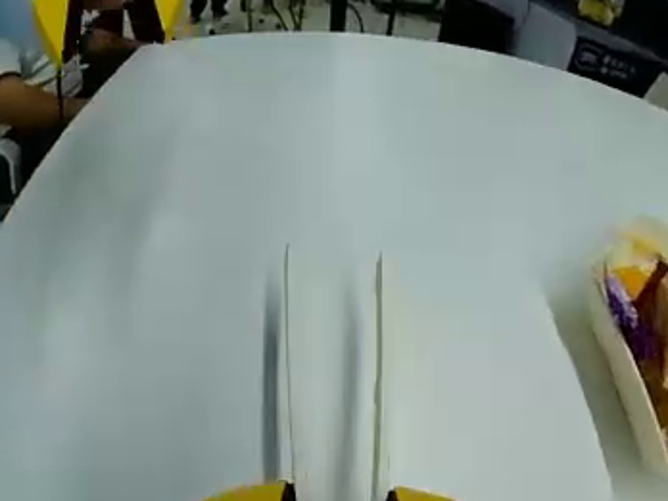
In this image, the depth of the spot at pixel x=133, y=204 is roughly 250 millimetres.
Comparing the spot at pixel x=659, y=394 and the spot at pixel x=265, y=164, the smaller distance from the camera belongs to the spot at pixel x=659, y=394.
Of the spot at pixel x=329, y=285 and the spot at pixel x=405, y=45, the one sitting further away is the spot at pixel x=405, y=45.
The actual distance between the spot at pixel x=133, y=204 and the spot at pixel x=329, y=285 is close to 147 millimetres.
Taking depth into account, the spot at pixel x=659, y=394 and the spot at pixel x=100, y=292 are 295 millimetres apart.
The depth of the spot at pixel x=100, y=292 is 198 millimetres.
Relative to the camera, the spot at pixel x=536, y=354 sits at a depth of 190 millimetres.
